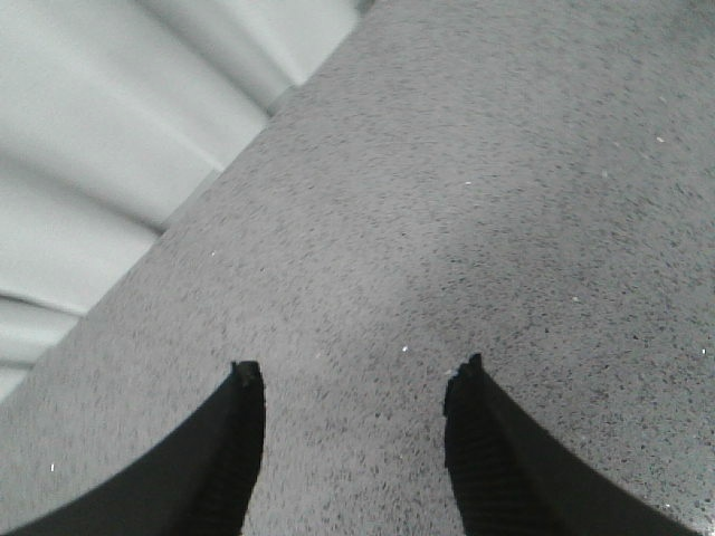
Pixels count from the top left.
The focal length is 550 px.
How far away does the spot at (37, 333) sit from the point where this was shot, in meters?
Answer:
0.502 meters
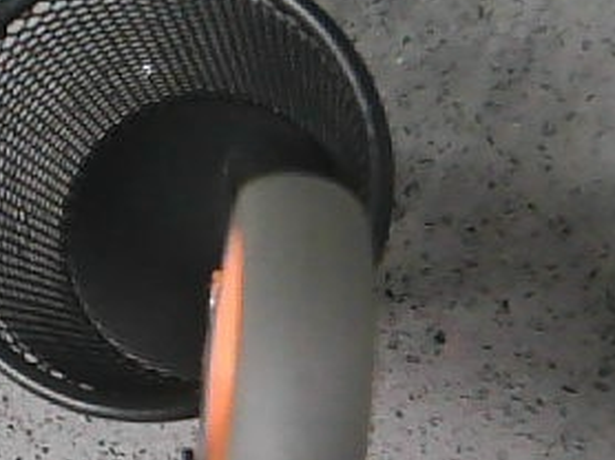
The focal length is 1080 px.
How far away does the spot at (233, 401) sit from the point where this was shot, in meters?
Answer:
0.080 meters
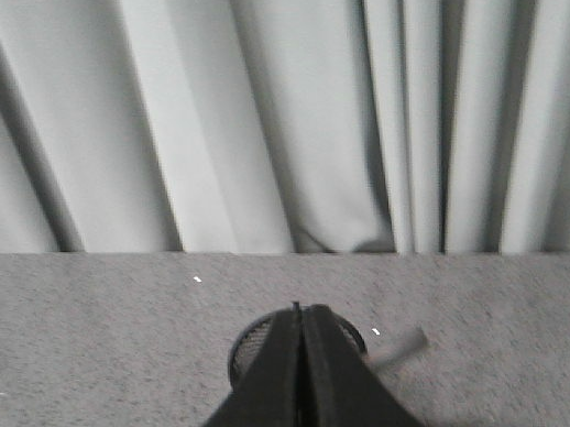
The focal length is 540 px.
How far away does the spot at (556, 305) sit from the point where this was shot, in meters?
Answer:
0.488 meters
